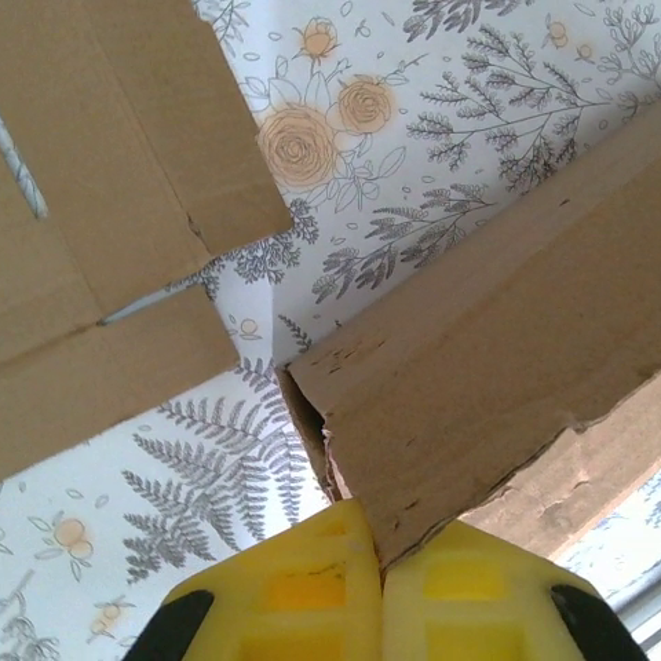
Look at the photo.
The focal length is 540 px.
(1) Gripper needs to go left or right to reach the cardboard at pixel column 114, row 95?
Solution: left
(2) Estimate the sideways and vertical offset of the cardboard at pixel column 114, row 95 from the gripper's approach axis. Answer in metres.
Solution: 0.111 to the left, 0.063 up
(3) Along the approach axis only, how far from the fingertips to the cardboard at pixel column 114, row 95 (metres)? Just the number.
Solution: 0.175
